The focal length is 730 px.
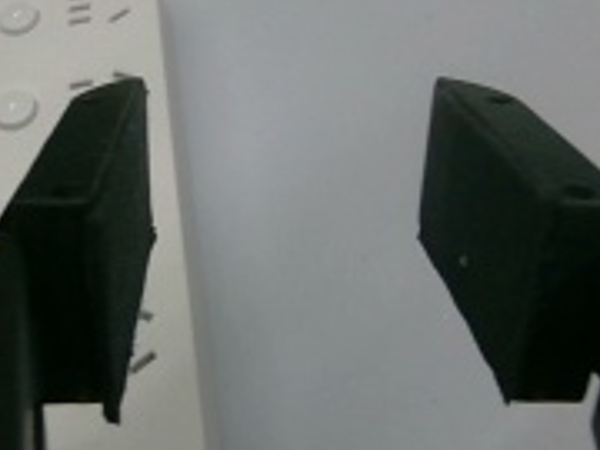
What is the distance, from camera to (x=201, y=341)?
20.5 cm

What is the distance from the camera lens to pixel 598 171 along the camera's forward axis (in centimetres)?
8.6

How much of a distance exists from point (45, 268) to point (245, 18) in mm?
228

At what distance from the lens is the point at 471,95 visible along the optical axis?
0.10 metres

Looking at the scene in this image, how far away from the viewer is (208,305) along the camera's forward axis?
9.09 inches

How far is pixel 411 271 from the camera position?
0.769 ft

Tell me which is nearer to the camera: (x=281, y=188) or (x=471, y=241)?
(x=471, y=241)

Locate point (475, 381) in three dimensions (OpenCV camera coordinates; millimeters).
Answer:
(50, 45, 217)

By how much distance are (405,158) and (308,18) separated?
7.6cm

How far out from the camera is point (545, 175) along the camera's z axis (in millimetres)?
84

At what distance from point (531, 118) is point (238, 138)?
17.2 centimetres

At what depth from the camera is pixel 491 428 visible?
211mm

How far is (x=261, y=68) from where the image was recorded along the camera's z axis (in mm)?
276

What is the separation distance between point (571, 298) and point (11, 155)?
0.19 meters

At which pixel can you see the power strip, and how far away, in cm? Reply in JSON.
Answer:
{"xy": [168, 271], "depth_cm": 20.4}

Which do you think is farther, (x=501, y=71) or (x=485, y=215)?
(x=501, y=71)

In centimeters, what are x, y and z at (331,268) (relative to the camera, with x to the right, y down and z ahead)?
(1.0, 1.3, 23.5)

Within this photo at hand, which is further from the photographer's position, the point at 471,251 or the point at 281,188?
the point at 281,188
